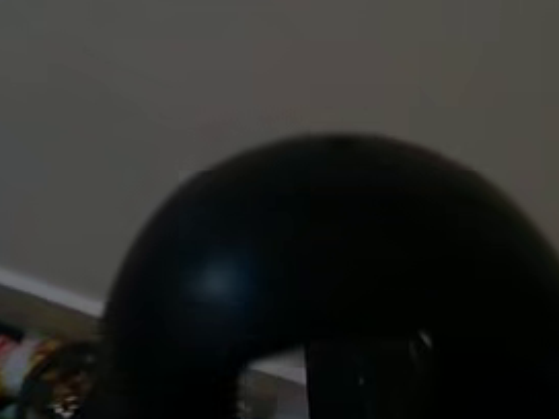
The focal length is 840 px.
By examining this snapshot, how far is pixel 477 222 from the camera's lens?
86 mm

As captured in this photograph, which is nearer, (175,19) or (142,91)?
(175,19)

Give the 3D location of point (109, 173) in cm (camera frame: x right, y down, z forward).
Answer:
(-11.2, -2.3, 53.3)

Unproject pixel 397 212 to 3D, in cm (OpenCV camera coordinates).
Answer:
(0.9, 0.0, 7.0)

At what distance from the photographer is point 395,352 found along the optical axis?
8.0cm

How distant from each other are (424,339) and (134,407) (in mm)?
29

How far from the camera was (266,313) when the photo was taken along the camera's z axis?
6.6 cm

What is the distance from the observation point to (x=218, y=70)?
43.8 centimetres

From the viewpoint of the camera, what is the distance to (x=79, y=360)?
64.0 cm

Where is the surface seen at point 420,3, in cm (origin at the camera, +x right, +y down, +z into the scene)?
(6.1, -9.2, 37.1)

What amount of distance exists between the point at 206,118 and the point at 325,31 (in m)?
0.099

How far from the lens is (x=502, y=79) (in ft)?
1.267

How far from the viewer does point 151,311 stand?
0.065 m

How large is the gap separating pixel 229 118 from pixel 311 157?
1.279ft

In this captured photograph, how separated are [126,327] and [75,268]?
0.587 metres

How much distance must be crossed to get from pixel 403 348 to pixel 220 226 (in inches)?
0.95

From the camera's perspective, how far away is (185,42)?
0.432 m

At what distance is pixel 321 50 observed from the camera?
1.335ft
